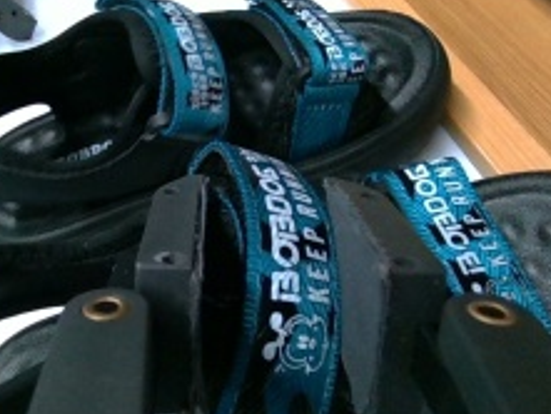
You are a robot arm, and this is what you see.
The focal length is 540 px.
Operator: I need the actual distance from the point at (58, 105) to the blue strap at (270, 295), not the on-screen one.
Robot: Close to 6.1in.
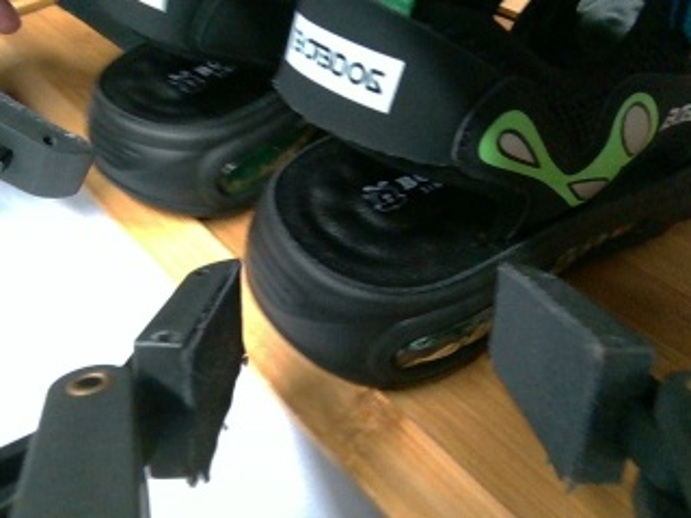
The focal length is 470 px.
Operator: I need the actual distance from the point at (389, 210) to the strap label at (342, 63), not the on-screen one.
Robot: Close to 1.7in.
